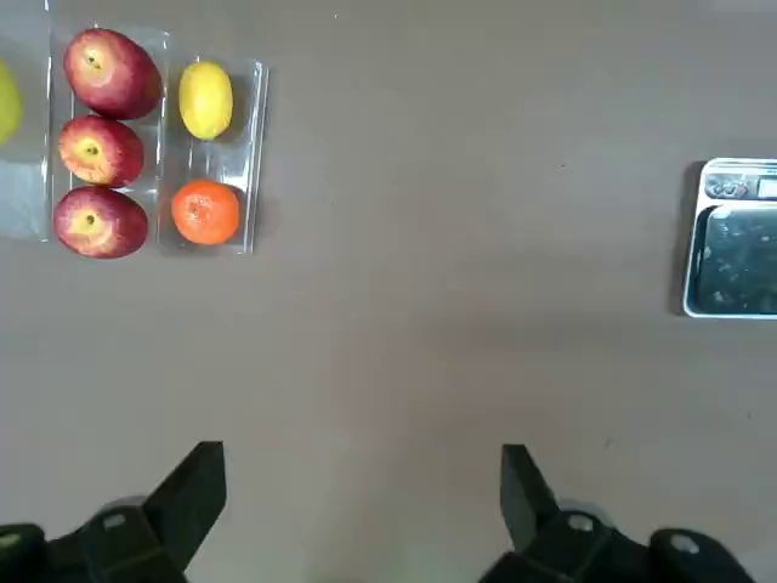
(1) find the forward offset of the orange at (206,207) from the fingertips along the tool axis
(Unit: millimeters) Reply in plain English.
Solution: For the fingertips to be even with the orange at (206,207), the arm must advance 380 millimeters.
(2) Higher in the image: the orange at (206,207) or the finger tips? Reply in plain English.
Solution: The orange at (206,207) is higher in the image.
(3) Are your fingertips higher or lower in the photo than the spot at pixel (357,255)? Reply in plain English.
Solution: The fingertips are lower in the photo.
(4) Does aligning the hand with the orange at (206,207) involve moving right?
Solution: No.
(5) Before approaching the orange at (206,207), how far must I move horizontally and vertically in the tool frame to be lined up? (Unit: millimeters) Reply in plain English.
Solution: The sideways and vertical offset from the gripper's axis to the orange at (206,207) is 203 millimeters to the left and 105 millimeters up.
